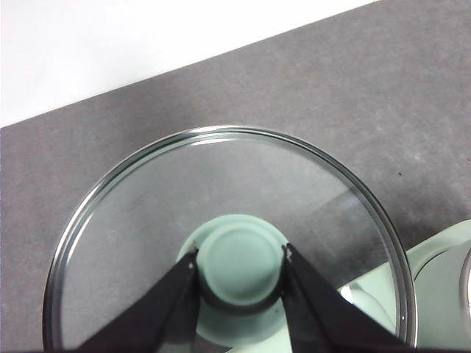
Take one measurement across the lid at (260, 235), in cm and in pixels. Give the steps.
Actual size ≈ 14.7 cm
Endpoints: (61, 238), (395, 233)
Apparent size = √((395 − 61)² + (238 − 233)²) = 334 px
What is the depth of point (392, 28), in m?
0.567
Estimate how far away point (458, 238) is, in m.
0.356
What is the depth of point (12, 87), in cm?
40.0
